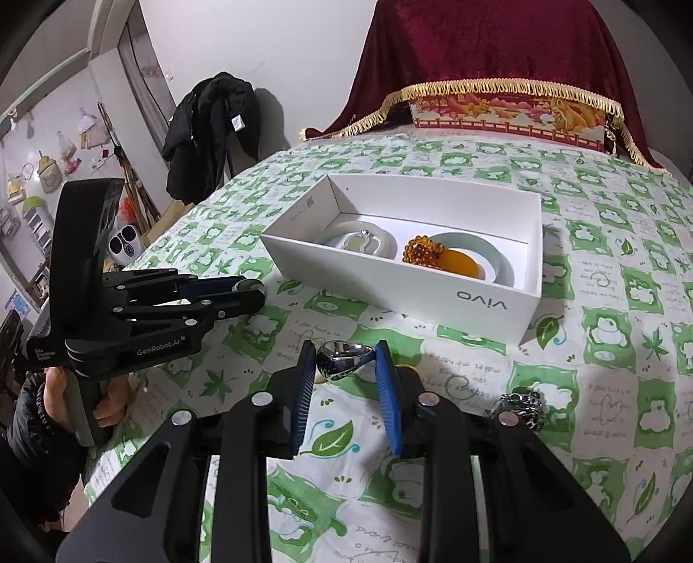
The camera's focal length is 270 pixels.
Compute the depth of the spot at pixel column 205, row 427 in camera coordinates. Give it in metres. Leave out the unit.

0.068

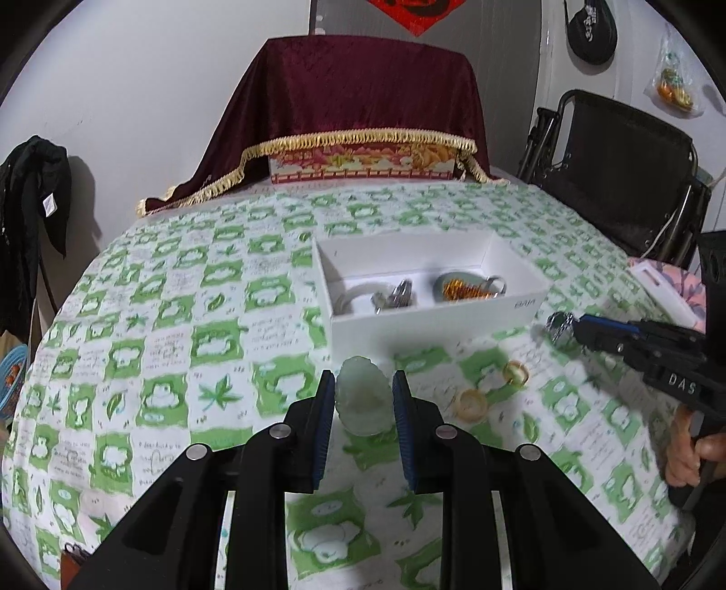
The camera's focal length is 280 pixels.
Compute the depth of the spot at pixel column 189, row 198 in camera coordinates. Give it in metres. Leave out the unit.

0.435

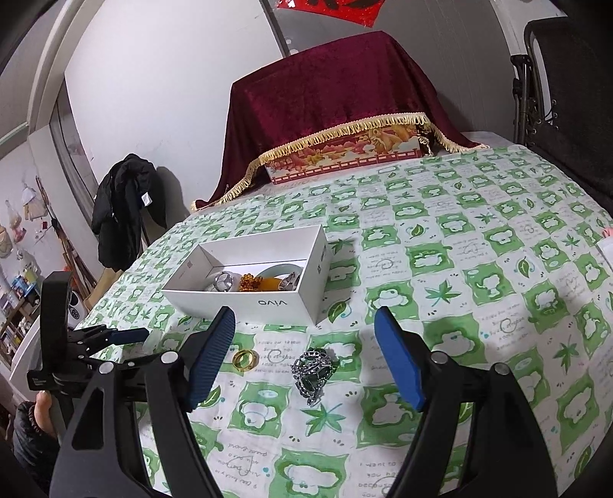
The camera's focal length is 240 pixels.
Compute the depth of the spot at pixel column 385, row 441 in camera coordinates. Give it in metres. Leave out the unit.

0.098

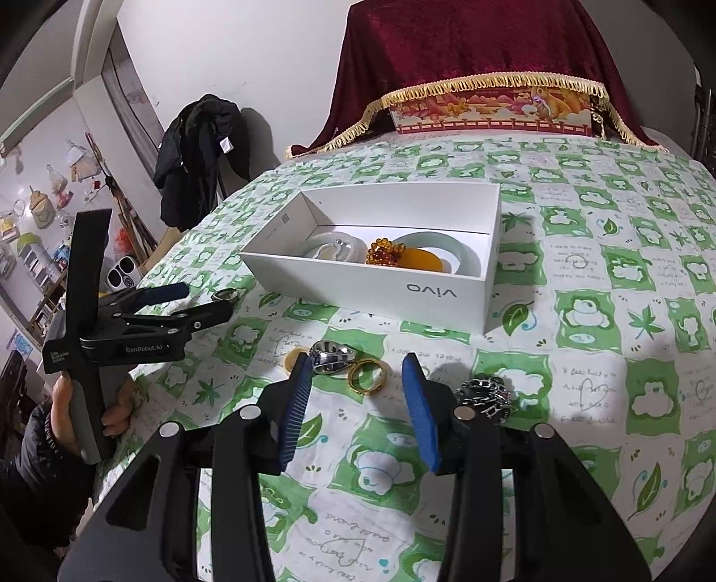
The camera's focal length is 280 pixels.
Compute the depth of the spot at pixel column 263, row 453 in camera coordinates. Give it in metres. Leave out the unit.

0.063

